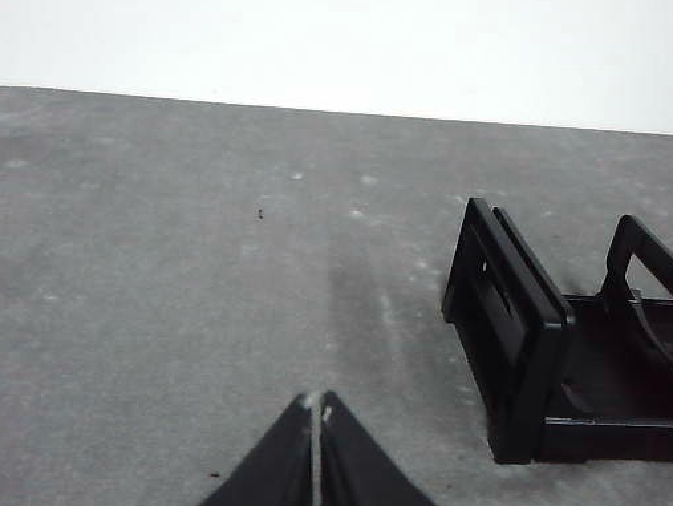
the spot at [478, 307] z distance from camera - 327 millimetres
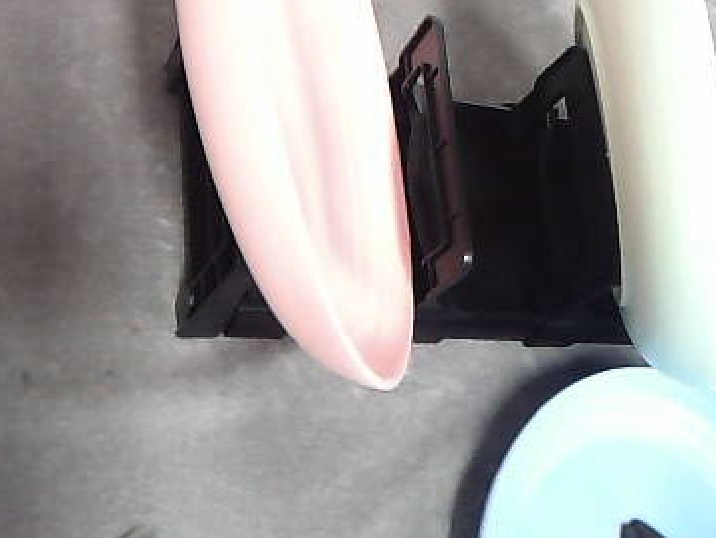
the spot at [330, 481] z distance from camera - 355 millimetres
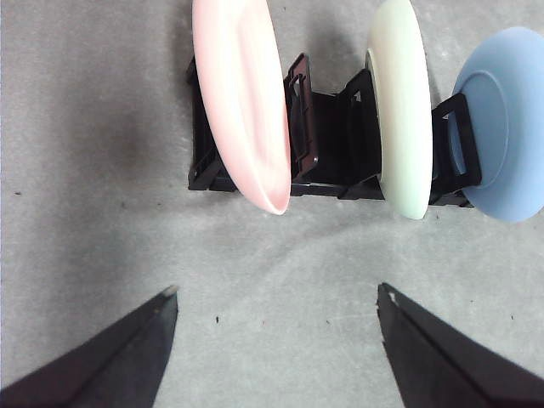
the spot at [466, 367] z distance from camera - 76 millimetres
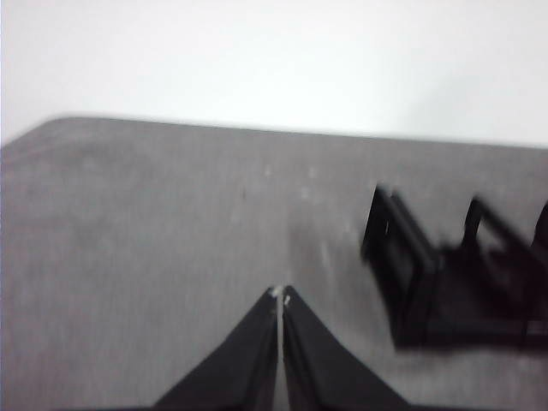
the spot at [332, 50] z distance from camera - 659 millimetres
